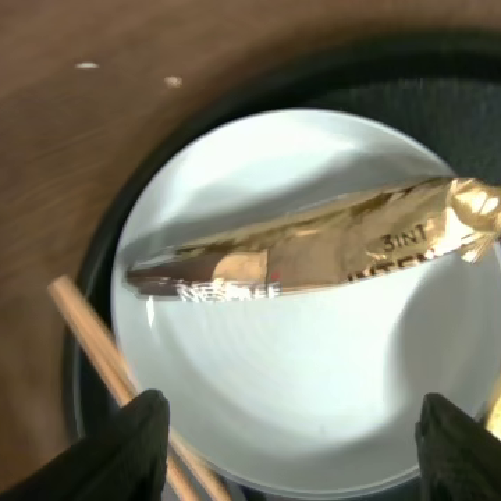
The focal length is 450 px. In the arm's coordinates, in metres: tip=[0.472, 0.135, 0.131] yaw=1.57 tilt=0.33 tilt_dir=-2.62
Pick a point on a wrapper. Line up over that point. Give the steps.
Wrapper: at (382, 230)
Where the gripper would land: (336, 282)
Offset right in the image ≈ 0.021 m
Offset up in the image ≈ 0.030 m
Image right, in the arm's axes = (cos(yaw), sin(yaw)) = (cos(1.57), sin(1.57)) = (0.001, 1.000)
Image up, in the arm's axes = (-sin(yaw), cos(yaw)) = (-1.000, 0.001)
Move = offset right * image right + offset up * image up = 0.021 * (0.001, 1.000) + 0.030 * (-1.000, 0.001) = (-0.030, 0.021) m
Target = tip + move = (0.472, 0.135) + (-0.030, 0.021) = (0.442, 0.156) m
Length of the move = sqrt((-0.030)^2 + 0.021^2) = 0.037 m
Lined up already (within 0.02 m)? 0.037 >= 0.02, so no
